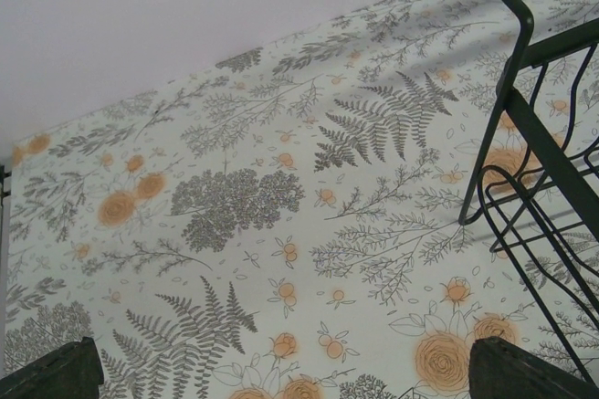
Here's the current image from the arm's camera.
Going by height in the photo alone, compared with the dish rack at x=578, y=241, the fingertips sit lower.
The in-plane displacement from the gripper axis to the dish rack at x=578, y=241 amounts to 22.8 cm to the right and 7.1 cm down.
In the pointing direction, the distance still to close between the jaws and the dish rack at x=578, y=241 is 19.5 cm.
